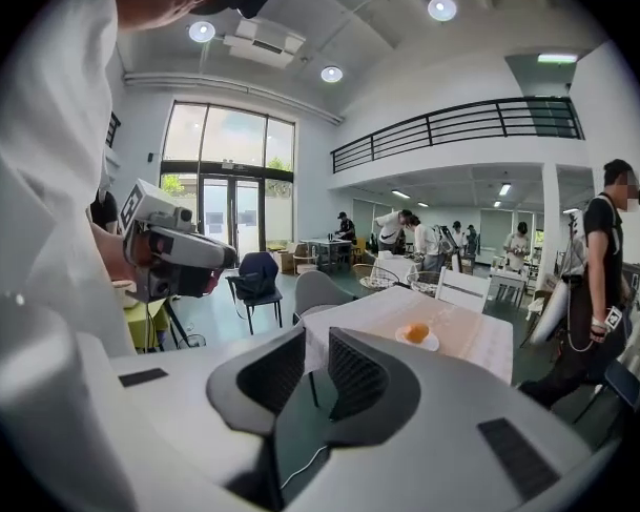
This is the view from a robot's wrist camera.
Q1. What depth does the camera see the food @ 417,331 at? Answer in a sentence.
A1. That's 1.5 feet.

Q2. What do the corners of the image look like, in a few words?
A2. Dark, with fisheye-style vignetting

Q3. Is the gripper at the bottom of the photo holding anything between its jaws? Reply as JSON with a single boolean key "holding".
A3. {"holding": false}

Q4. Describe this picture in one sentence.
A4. A wide-angle view past a gripper's dark jaws shows a bright, high-ceilinged room with tables, chairs and several people, including an orange item on a white plate on the nearest table.

